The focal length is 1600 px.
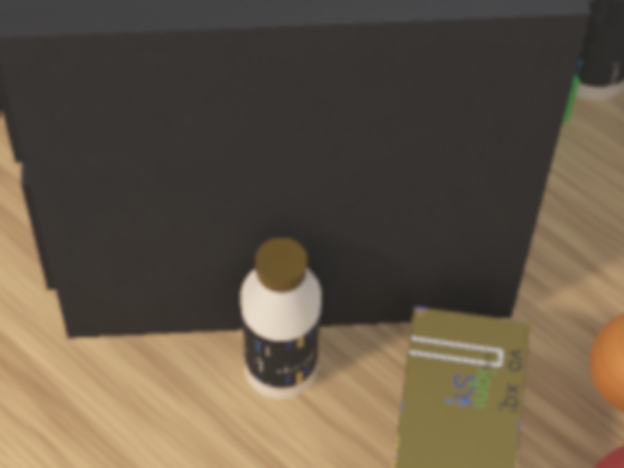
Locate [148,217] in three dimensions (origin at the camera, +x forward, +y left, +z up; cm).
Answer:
(92.9, 9.5, 0.9)

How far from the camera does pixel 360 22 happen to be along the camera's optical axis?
78.8 centimetres

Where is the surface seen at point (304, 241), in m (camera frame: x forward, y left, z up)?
(0.963, 0.005, -0.005)

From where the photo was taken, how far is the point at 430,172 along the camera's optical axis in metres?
0.907

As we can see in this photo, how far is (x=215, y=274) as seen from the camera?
38.98 inches

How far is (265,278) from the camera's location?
3.022 feet

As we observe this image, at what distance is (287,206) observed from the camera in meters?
0.929

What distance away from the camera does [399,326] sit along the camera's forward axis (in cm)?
106.0

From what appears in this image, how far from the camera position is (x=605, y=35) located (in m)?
1.097

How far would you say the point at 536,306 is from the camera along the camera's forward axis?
1069 millimetres

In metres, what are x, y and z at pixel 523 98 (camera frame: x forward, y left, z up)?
(0.852, -0.112, 0.072)

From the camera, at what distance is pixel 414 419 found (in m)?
0.954
